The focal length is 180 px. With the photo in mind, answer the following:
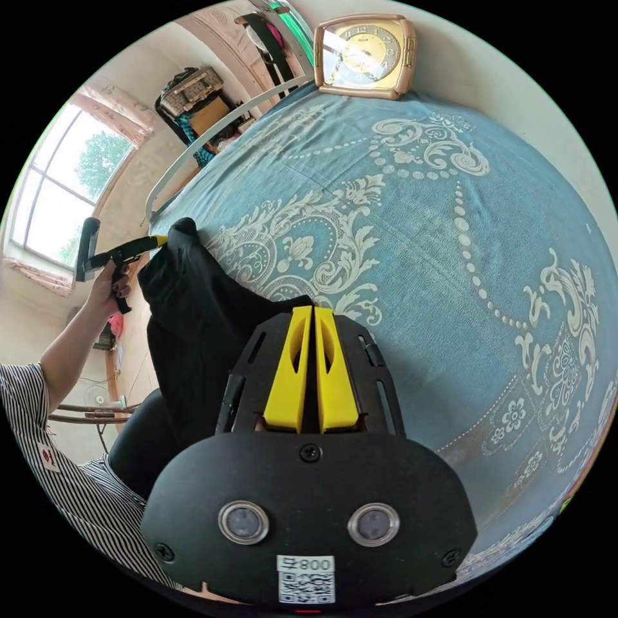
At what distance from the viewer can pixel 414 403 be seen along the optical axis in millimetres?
169

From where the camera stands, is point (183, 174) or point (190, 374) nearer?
point (190, 374)

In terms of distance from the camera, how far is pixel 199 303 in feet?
0.925

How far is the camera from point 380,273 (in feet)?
0.700

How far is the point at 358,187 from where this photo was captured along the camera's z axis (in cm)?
25.0

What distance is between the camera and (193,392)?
25.2cm

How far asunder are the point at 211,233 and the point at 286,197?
0.200 meters

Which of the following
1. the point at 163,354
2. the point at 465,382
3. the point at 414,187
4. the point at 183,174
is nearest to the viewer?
the point at 465,382

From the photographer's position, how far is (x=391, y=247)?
21.5 cm

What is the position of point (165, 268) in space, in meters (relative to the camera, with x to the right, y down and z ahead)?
(-0.334, -0.103, 0.327)

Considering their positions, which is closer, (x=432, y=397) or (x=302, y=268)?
(x=432, y=397)

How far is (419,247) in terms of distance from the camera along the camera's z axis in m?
0.200

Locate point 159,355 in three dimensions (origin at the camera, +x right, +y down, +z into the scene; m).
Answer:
(-0.304, 0.082, 0.281)

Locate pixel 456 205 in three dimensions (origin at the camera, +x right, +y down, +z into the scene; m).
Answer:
(0.217, -0.161, 0.186)

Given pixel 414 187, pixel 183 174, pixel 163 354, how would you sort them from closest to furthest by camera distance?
pixel 414 187 < pixel 163 354 < pixel 183 174

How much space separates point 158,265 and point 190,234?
0.125 meters

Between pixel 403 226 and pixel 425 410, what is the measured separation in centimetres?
23.4

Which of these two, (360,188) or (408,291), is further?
(360,188)

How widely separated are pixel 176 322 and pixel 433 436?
43.9 centimetres

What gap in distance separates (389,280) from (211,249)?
1.177ft

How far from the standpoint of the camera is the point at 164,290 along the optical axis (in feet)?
1.034

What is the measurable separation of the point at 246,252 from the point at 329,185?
19.4 centimetres

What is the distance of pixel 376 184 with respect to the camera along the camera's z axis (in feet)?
0.787
